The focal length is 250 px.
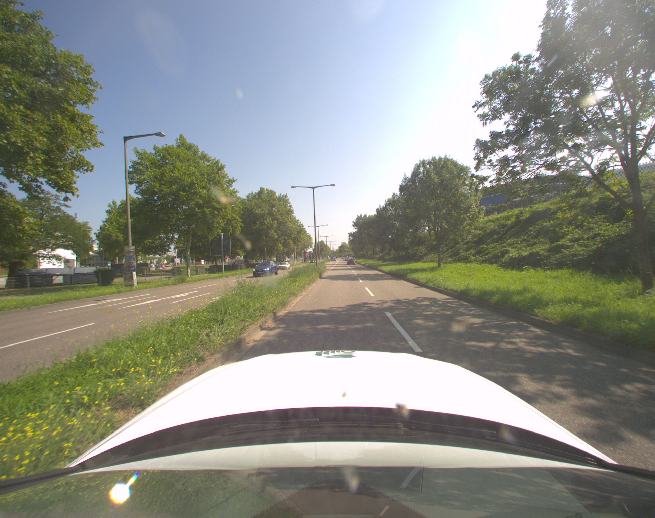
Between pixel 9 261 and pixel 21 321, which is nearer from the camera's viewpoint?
pixel 21 321

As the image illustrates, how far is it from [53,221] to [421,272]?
3393 centimetres

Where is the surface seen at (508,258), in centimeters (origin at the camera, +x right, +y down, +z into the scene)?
(1085, 3, 1506)

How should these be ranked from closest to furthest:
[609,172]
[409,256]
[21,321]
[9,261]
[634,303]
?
[634,303] → [21,321] → [609,172] → [9,261] → [409,256]

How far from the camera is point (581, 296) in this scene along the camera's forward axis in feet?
22.6

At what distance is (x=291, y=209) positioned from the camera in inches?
1840

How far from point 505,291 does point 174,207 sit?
78.3ft

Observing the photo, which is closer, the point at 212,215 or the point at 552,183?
the point at 552,183

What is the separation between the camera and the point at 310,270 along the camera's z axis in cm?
1597

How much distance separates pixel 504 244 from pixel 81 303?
2615 cm

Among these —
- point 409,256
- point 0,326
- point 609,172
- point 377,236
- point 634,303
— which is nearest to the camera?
point 634,303

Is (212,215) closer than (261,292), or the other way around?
(261,292)

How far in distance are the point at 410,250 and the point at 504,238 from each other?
20030 mm

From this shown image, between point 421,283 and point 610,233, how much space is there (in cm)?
818

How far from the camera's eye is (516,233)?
20221mm

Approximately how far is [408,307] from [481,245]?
67.2 feet

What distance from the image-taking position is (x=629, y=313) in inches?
191

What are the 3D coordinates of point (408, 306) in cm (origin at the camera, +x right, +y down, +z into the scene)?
(236, 150, 757)

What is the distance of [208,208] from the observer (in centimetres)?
2084

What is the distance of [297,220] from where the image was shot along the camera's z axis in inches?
2510

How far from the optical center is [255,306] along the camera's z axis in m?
6.50

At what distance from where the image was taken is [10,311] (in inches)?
371

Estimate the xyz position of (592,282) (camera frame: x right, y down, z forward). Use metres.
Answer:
(8.37, 0.80, 7.87)
